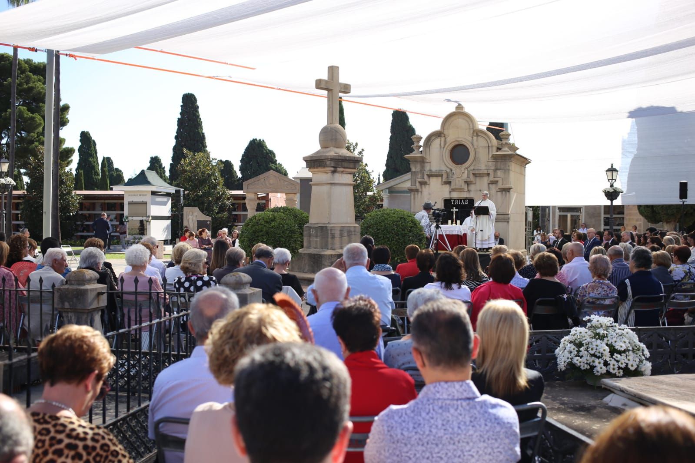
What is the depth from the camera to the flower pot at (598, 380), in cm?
425.0
